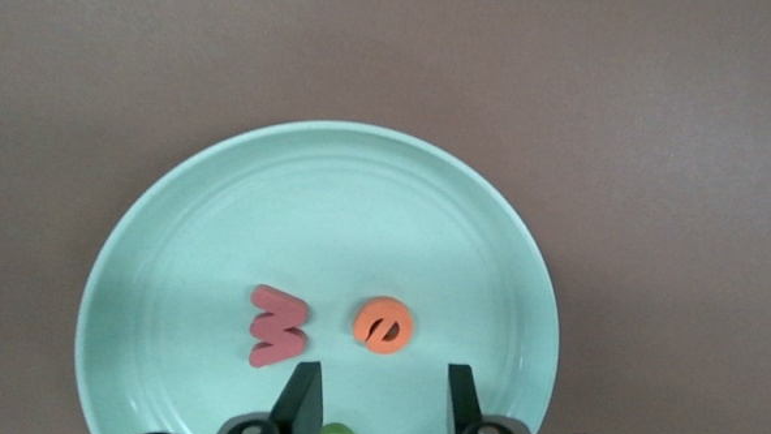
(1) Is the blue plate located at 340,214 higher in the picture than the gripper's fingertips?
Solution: yes
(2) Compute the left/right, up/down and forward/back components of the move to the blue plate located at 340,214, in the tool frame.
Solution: 0.9 inches to the left, 2.0 inches up, 2.5 inches forward
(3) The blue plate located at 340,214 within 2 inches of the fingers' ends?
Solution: no
